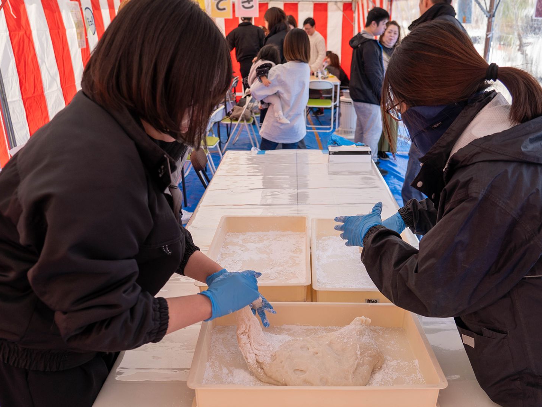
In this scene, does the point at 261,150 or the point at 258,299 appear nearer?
the point at 258,299

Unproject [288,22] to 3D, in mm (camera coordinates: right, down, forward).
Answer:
(294, -3031, 7258)

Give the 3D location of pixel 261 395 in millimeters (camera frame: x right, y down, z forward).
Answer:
(-21, 449, 1018)

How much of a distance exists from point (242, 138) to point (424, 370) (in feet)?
22.3

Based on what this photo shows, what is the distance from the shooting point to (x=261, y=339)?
1259 mm

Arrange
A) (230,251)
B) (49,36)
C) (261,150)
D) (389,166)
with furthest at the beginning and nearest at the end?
(389,166)
(49,36)
(261,150)
(230,251)

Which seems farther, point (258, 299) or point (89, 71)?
point (258, 299)

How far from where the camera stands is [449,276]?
95 cm

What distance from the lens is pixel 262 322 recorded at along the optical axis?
132 centimetres

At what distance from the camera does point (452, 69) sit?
1.08 meters

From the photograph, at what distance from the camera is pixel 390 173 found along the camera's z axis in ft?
18.6

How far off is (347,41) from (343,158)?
8.33 metres

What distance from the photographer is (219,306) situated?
1.13m

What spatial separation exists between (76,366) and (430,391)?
2.82ft

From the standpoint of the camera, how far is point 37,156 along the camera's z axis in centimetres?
81

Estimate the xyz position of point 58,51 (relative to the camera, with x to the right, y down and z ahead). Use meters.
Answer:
(-2.45, -1.75, 5.19)

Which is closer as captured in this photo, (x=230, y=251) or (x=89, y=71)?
(x=89, y=71)

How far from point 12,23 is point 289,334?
175 inches

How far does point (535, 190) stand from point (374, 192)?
1.83m

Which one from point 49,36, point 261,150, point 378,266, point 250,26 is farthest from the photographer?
point 250,26

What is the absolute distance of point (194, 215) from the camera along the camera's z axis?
2418mm

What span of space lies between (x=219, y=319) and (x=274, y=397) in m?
0.39

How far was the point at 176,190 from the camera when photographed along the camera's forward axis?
3.62 ft
